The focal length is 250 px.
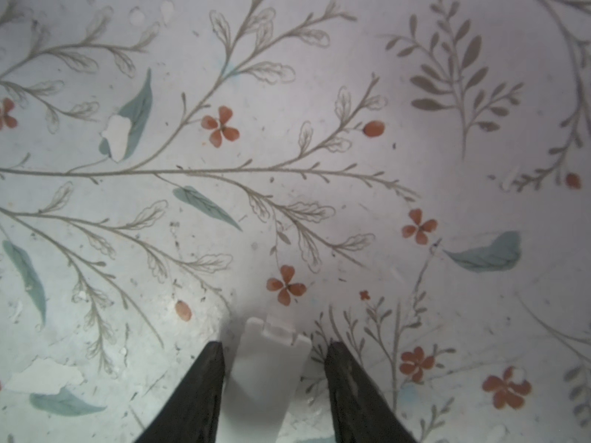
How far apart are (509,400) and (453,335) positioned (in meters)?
0.033

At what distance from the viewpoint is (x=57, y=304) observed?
0.094 meters

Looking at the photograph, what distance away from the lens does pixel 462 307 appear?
0.102 m

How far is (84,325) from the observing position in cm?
9.5

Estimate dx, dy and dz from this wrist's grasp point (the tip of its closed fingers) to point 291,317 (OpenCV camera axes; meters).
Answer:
(0.007, -0.013, 0.004)

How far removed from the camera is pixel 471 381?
0.342ft

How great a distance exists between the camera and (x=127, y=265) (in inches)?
3.72

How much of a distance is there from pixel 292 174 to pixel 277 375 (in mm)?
72

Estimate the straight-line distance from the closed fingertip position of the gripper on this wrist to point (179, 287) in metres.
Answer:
0.044

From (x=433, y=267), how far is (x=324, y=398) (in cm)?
6.4

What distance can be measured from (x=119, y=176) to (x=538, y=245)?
0.533ft

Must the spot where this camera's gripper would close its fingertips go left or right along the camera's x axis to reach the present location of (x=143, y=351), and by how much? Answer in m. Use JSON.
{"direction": "left", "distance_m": 0.053}

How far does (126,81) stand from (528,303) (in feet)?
0.569

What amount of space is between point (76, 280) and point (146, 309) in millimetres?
31

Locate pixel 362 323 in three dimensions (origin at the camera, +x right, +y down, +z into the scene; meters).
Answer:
(0.026, 0.037, 0.101)

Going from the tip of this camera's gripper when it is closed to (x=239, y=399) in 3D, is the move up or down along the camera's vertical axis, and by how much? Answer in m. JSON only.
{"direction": "down", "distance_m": 0.017}

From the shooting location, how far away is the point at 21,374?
95 mm

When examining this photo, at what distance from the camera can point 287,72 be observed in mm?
92

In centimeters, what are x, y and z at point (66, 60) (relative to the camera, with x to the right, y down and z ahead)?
(-8.9, -5.9, 8.7)

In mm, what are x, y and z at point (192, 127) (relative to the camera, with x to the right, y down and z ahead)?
(-40, -34, 92)

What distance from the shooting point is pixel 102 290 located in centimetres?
9.5

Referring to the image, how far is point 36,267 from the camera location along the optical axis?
0.304 ft
